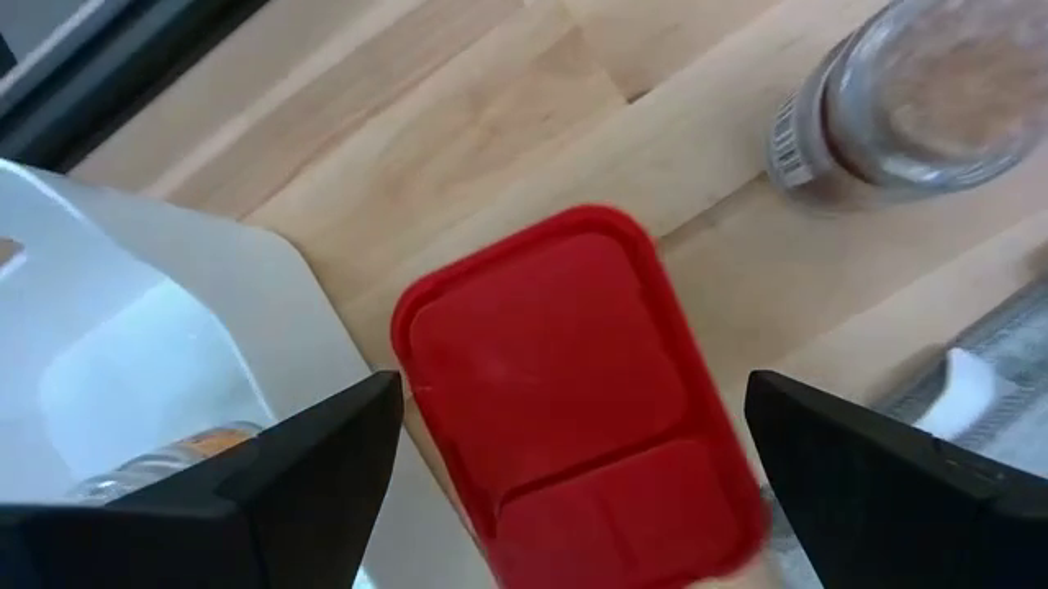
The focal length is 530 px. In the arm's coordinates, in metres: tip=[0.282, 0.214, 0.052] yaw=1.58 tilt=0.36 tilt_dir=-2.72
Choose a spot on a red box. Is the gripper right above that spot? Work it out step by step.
Red box: at (572, 385)
Going straight down, the gripper lands at: (577, 391)
Offset right in the image ≈ 0.001 m
Offset up in the image ≈ 0.006 m
Image right, in the arm's axes = (cos(yaw), sin(yaw)) = (cos(1.58), sin(1.58)) = (-0.009, 1.000)
Image up, in the arm's axes = (-sin(yaw), cos(yaw)) = (-1.000, -0.009)
Move = offset right · image right + offset up · image up = 0.001 · (-0.009, 1.000) + 0.006 · (-1.000, -0.009) = (-0.006, 0.001) m
Target = tip + move = (0.282, 0.214) + (-0.006, 0.001) = (0.276, 0.215) m
Distance to move = √((-0.006)² + 0.001²) = 0.006 m
Lined up (within 0.02 m)? 0.006 < 0.02, so yes
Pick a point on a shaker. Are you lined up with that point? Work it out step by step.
Shaker: at (909, 98)
Going straight down, the gripper lands at: (577, 391)
Offset right in the image ≈ 0.062 m
Offset up in the image ≈ 0.055 m
Image right, in the arm's axes = (cos(yaw), sin(yaw)) = (cos(1.58), sin(1.58)) = (-0.009, 1.000)
Image up, in the arm's axes = (-sin(yaw), cos(yaw)) = (-1.000, -0.009)
Move = offset right · image right + offset up · image up = 0.062 · (-0.009, 1.000) + 0.055 · (-1.000, -0.009) = (-0.056, 0.062) m
Target = tip + move = (0.282, 0.214) + (-0.056, 0.062) = (0.226, 0.276) m
Distance to move = √((-0.056)² + 0.062²) = 0.084 m
Lined up (within 0.02 m)? 0.084 ≥ 0.02, so no
